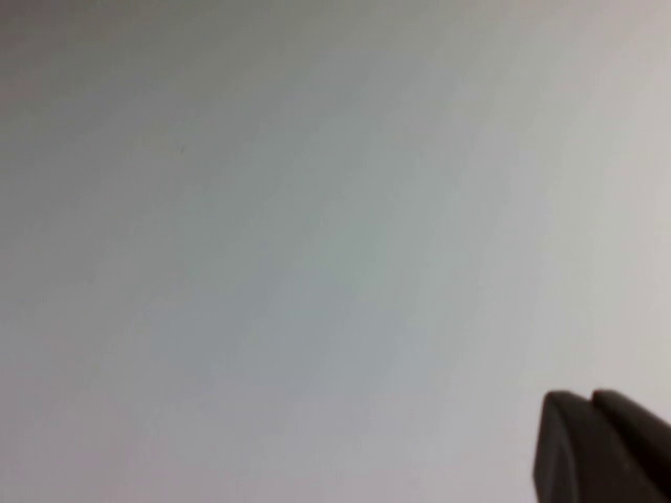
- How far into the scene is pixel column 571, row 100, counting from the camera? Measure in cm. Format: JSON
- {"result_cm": 44.3}
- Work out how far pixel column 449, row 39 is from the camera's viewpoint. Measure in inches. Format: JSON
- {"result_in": 18.1}
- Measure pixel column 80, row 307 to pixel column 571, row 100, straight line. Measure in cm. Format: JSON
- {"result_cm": 36.4}
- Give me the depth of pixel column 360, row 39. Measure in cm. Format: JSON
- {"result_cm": 46.5}
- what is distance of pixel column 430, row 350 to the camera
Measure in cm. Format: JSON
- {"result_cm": 41.1}
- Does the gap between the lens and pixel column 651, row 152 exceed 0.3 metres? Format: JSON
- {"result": true}
